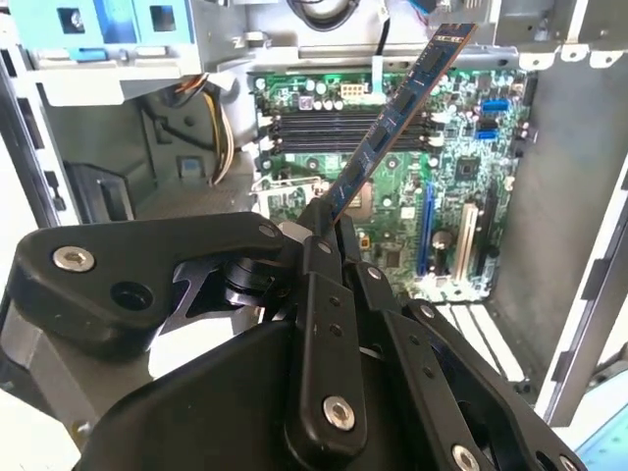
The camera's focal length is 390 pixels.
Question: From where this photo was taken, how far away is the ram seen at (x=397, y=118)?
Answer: 14.8 cm

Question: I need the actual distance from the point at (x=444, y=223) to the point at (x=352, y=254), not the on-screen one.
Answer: 28.5 cm

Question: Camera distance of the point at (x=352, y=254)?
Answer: 13.6 cm

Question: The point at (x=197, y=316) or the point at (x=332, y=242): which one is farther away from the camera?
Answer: The point at (x=332, y=242)

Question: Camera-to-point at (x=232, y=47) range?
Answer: 26.8 cm

